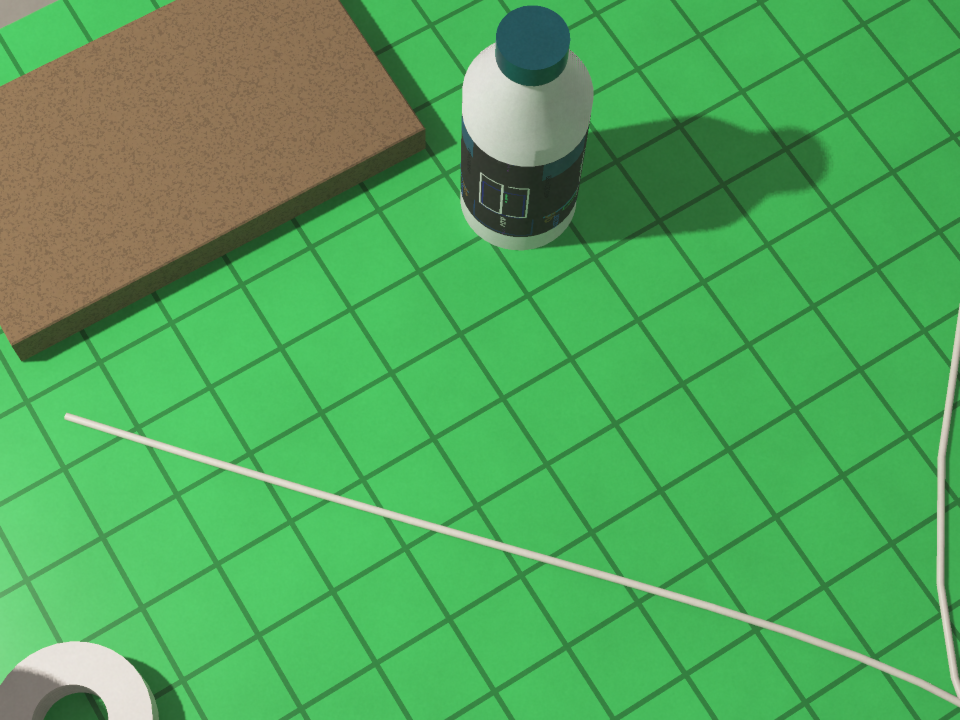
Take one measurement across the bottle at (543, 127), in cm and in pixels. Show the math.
Actual size ≈ 5.4 cm
Edge pixels: (462, 125), (588, 129)
Apparent size = sqrt((588 - 462)^2 + (129 - 125)^2) = 126 px
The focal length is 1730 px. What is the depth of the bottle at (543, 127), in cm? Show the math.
Depth = focal length * actual size / apparent size = 1730 * 5.4 / 126 = 74.1 cm
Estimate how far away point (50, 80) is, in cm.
82.4
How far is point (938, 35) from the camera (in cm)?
86.7
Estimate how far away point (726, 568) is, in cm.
76.7
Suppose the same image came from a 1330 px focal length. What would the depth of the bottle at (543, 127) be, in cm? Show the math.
Depth = focal length * actual size / apparent size = 1330 * 5.4 / 126 = 57.0 cm
